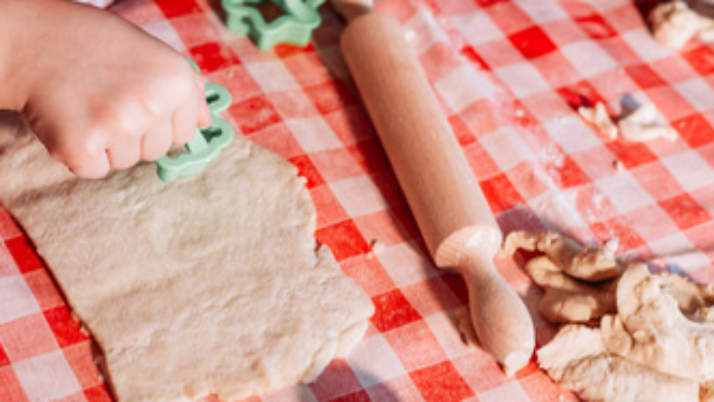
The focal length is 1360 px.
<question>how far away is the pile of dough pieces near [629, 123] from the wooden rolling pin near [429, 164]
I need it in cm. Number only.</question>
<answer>17.3</answer>
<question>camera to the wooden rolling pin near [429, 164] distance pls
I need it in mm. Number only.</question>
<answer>849</answer>
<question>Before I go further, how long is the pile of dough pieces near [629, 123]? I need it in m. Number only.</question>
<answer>0.069</answer>
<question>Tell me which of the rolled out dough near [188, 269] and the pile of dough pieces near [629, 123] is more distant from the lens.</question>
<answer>pile of dough pieces</answer>
